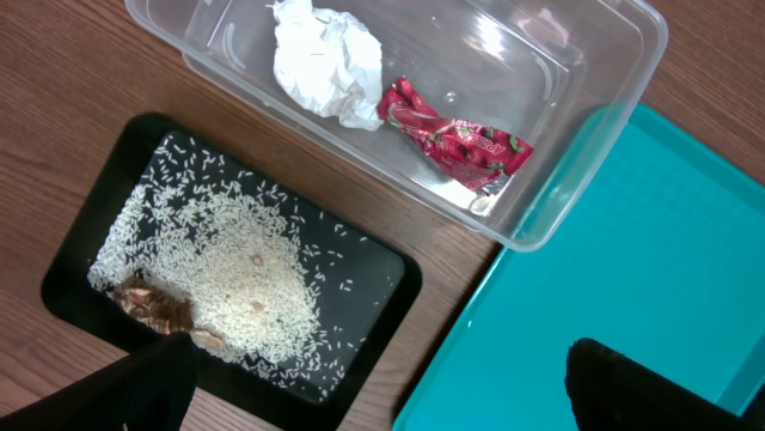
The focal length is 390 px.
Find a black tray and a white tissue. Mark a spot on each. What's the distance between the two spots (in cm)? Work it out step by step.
Black tray: at (367, 310), depth ≈ 36.5 cm
White tissue: at (328, 60), depth ≈ 30.5 cm
Difference across the image ≈ 21.3 cm
Depth difference = 36.5 - 30.5 = 6.0 cm
Distance = √(difference across the image² + depth difference²) = √(21.3² + 6.0²) = 22.1 cm
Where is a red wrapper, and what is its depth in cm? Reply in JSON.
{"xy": [476, 151], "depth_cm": 30.8}
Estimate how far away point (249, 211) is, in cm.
34.8
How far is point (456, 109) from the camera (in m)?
0.35
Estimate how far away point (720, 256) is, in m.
0.38
